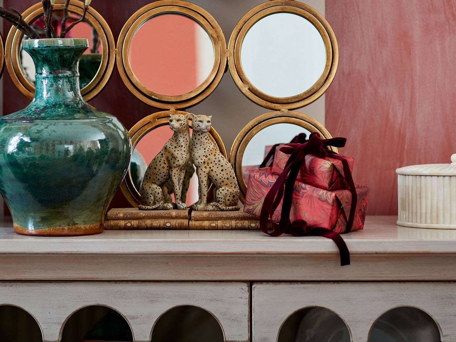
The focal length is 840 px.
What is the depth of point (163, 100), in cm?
160.6
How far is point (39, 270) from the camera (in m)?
1.35
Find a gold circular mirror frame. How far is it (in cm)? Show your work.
Pixel: (255, 20)
Edges: (228, 43), (337, 67)
Span in the image = √((337 − 228)² + (67 − 43)²) = 112 px
Real span ≈ 21.4 cm
Depth = focal length × real span / span in the image = 840 × 21.4 / 112 = 160.5 cm
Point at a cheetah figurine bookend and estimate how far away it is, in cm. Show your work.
Pixel: (212, 170)
Edges: (197, 115), (224, 211)
Span in the image = √((224 − 197)² + (211 − 115)²) = 100 px
Real span ≈ 17.8 cm
Depth = focal length × real span / span in the image = 840 × 17.8 / 100 = 149.5 cm
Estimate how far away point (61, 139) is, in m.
1.35
